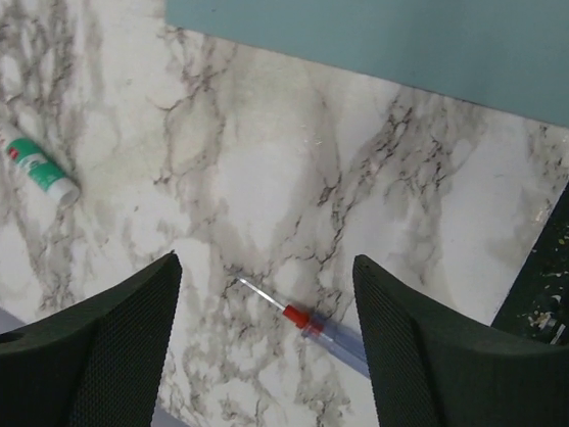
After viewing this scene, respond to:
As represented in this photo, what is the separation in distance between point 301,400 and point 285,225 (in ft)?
0.468

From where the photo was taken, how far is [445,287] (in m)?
0.207

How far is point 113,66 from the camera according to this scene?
9.83 inches

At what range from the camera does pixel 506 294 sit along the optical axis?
19.4 centimetres

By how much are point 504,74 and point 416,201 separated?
0.067m

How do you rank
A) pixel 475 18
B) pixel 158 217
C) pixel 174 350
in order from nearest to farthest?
pixel 475 18 < pixel 158 217 < pixel 174 350

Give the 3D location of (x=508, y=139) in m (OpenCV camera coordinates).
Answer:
(0.095, -0.031, 0.168)

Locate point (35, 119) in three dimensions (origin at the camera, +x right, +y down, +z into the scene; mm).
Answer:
(-192, -73, 305)

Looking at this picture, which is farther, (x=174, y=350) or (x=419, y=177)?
(x=174, y=350)

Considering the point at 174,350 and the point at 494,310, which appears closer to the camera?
the point at 494,310

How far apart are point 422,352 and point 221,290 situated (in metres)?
0.221

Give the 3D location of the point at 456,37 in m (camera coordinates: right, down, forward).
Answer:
(0.070, -0.072, 0.162)

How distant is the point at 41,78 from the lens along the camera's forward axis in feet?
0.932

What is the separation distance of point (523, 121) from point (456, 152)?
2.9cm

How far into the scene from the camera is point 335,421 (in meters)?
0.285

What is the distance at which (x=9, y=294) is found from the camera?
1.462 ft

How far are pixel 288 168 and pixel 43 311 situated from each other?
1.161 ft

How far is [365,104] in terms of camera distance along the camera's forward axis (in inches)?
7.46

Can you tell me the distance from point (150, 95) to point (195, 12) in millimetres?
61

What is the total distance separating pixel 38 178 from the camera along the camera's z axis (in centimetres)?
30.1

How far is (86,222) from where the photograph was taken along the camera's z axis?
32.7 cm

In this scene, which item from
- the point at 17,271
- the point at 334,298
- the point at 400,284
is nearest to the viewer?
the point at 400,284
